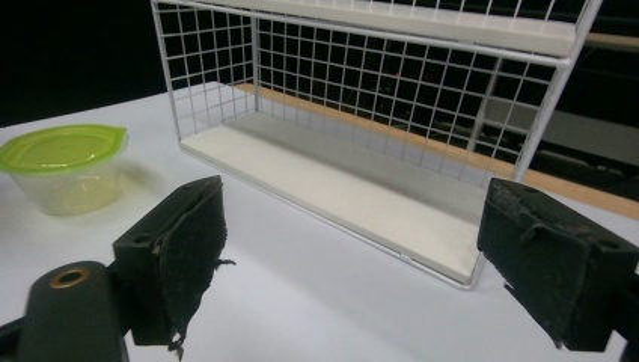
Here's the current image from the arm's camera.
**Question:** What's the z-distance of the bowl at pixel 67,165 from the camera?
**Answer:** 297mm

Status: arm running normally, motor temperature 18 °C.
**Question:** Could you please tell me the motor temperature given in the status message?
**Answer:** 18 °C

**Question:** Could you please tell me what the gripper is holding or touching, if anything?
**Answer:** Nothing; it appears empty.

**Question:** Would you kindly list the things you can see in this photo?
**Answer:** I can see a white wire rack with shelves, a clear container with a green lid, a white tabletop and two dark gripper jaws.

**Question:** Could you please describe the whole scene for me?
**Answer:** A white wire rack with pale shelf boards stands on a white tabletop, and a clear container with a green lid sits to its left. Two dark, worn gripper jaws reach in from the lower edges of the photo. The background beyond the table is mostly dark.

